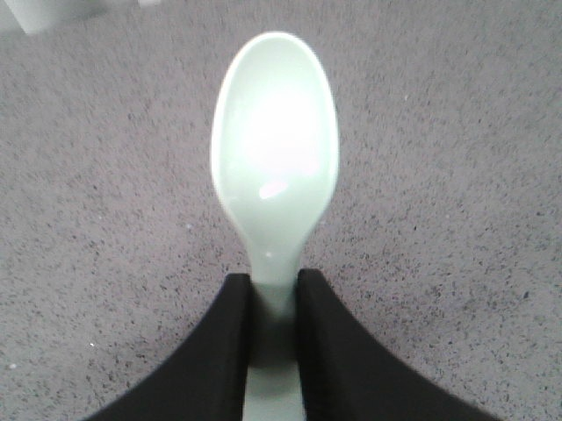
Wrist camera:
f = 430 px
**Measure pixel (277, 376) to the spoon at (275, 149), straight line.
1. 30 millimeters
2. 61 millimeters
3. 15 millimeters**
2

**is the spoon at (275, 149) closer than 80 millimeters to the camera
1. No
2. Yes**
1

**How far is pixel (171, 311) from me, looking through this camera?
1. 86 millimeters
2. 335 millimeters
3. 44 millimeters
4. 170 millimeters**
2

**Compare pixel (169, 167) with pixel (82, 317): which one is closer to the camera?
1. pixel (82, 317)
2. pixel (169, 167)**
1

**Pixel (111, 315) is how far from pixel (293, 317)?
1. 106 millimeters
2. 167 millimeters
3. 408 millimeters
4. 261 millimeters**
4

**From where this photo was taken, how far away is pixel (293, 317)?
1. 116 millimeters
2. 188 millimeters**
1

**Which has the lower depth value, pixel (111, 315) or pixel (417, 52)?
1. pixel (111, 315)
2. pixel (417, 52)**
1

